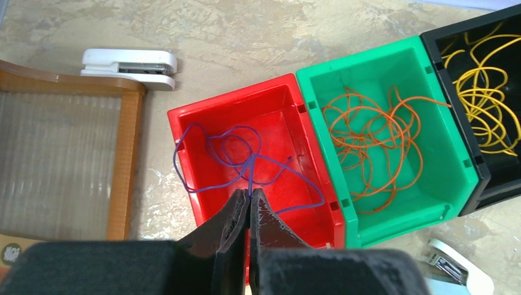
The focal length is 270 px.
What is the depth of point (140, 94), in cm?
29.7
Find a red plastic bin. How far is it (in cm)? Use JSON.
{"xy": [265, 107], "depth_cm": 28.3}
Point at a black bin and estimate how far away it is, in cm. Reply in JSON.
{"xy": [498, 166], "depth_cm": 29.0}
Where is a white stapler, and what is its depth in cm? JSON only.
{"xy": [144, 66], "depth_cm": 30.1}
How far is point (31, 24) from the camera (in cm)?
33.1
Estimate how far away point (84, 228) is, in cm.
29.5
